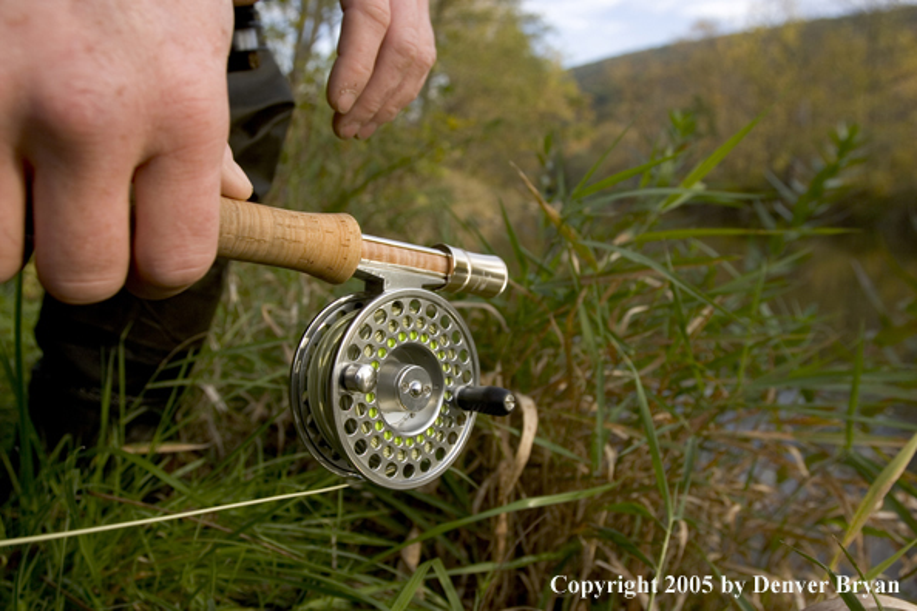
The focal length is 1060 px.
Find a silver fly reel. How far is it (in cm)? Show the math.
Position in the image: (392, 378)
Endpoints: (352, 474), (454, 249)
Apparent size = √((454 − 352)² + (474 − 249)²) = 247 px
Real size ≈ 11.6 cm
Distance from the camera = focal length × real size ÷ apparent size = 1060 × 11.6 ÷ 247 = 49.8 cm
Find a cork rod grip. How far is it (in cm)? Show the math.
Position in the image: (291, 239)
Endpoints: (219, 224), (360, 253)
Apparent size = √((360 − 219)² + (253 − 224)²) = 144 px
Real size ≈ 6.3 cm
Distance from the camera = focal length × real size ÷ apparent size = 1060 × 6.3 ÷ 144 = 46.4 cm
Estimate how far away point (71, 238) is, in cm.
38.0
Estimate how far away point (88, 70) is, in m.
0.365
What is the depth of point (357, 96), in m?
0.529
